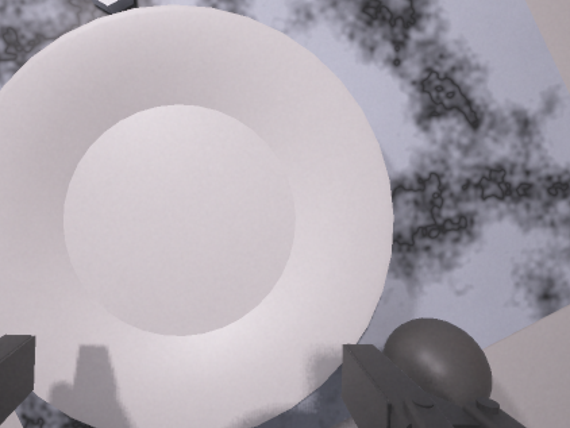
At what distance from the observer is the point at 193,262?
187 millimetres

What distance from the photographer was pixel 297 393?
0.615 ft

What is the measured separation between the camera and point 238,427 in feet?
0.602

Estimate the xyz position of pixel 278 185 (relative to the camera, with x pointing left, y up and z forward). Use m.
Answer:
(0.004, 0.014, 0.192)

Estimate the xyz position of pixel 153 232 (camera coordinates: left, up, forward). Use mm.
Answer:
(63, -9, 183)

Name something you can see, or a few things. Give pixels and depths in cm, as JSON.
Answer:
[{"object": "ball", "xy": [441, 359], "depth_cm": 17.4}, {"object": "plate", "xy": [174, 222], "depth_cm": 18.4}]

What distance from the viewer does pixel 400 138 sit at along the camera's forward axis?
20.5cm

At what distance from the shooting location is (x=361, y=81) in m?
0.199

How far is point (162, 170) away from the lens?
0.595 ft

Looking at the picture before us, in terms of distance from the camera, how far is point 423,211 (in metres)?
0.210

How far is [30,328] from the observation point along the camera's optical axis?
0.167m
